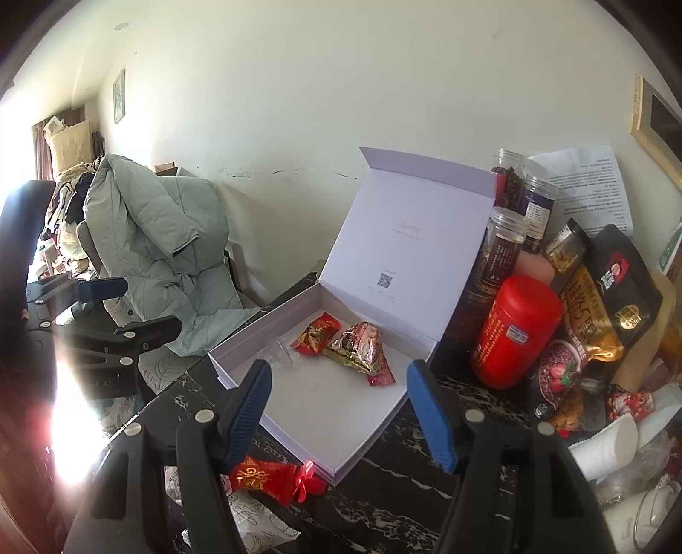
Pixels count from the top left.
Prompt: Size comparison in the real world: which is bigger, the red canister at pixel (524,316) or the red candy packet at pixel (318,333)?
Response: The red canister

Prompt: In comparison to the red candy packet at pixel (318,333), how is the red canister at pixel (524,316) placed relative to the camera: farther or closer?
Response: Closer

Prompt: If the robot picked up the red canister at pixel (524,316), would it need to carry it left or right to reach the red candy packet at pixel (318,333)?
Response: Left

